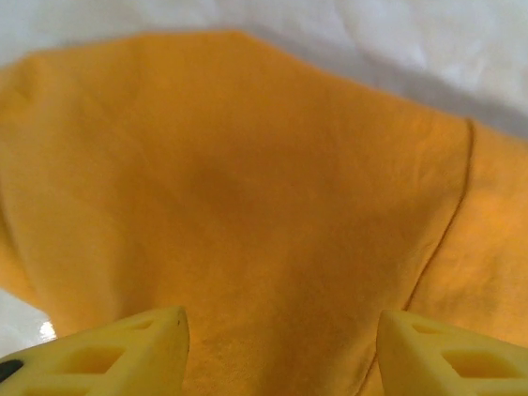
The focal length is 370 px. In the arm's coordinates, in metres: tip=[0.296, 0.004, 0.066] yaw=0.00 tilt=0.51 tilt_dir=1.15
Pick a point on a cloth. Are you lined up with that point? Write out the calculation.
Cloth: pixel (210, 175)
Spot straight below the gripper: (259, 288)
Offset right in the picture ≈ -0.017 m
Offset up in the picture ≈ 0.041 m
Picture right, in the arm's axes = (cos(yaw), sin(yaw)) = (cos(0.00), sin(0.00)) = (1.000, 0.000)
Picture up, in the arm's axes = (-sin(yaw), cos(yaw)) = (0.000, 1.000)
Move = offset right × picture right + offset up × picture up = -0.017 × (1.000, 0.000) + 0.041 × (0.000, 1.000) = (-0.017, 0.041) m
Goal = tip + move = (0.296, 0.004) + (-0.017, 0.041) = (0.279, 0.045) m
Distance to move = √((-0.017)² + 0.041²) = 0.044 m
Lined up (within 0.02 m)? 0.044 ≥ 0.02, so no
